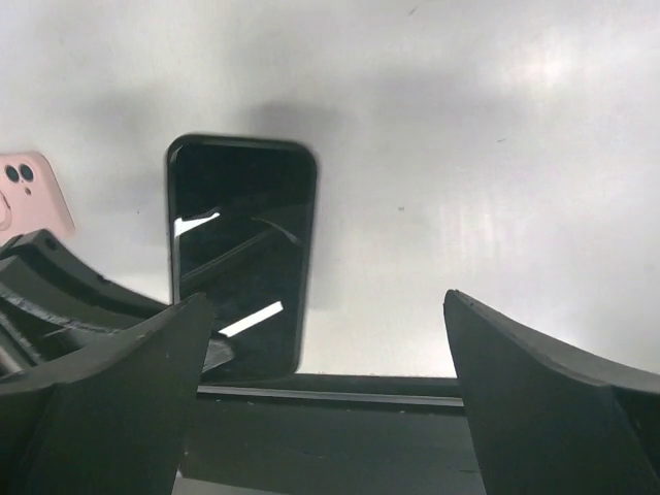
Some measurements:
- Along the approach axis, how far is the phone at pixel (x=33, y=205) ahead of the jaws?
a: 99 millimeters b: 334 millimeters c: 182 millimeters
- c
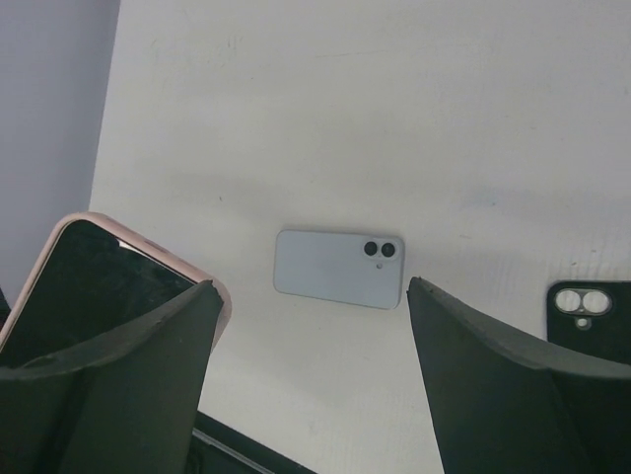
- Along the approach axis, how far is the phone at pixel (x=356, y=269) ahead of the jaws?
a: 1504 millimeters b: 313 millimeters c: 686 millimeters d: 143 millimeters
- d
